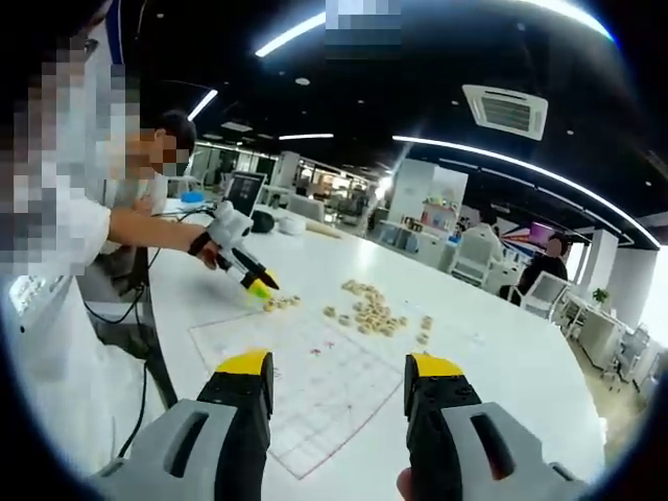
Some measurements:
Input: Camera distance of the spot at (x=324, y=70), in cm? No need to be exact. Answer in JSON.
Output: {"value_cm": 232}
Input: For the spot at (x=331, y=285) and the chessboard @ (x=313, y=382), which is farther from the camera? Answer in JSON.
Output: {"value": "spot at (x=331, y=285)"}
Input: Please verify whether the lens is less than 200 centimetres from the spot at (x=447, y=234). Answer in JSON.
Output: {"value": false}
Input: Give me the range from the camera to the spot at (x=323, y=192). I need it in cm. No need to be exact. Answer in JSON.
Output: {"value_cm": 508}
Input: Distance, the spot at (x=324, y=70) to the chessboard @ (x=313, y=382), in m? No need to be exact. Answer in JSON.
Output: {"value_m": 3.50}
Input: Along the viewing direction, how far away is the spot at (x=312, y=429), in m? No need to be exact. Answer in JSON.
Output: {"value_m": 0.20}
